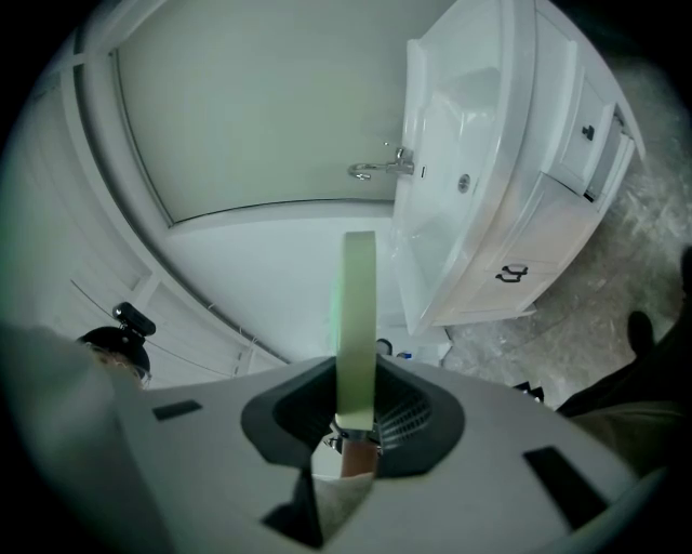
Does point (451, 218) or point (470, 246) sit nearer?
point (470, 246)

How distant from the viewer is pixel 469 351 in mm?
1216

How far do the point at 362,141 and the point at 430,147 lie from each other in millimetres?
346

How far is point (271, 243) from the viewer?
94.6 centimetres

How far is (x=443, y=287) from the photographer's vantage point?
0.390 metres

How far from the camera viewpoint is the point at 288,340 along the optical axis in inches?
94.86

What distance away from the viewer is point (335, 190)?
843 mm

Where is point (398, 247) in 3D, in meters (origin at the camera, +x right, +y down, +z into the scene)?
(0.265, -0.157, 0.867)

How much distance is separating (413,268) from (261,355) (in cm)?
336.4

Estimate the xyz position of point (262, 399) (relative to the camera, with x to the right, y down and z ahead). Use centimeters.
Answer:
(-3.6, 5.2, 5.3)

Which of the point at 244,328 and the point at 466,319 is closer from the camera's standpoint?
the point at 466,319

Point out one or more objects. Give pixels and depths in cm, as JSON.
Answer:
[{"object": "sink", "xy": [454, 216], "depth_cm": 53.7}, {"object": "soap dish", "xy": [357, 314], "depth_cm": 9.7}]

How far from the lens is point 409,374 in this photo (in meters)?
0.077

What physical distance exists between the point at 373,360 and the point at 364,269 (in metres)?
0.056

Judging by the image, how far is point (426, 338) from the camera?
5.390ft

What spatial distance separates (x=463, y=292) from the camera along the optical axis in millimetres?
455

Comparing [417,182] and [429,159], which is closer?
[429,159]

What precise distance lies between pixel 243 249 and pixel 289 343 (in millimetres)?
2064
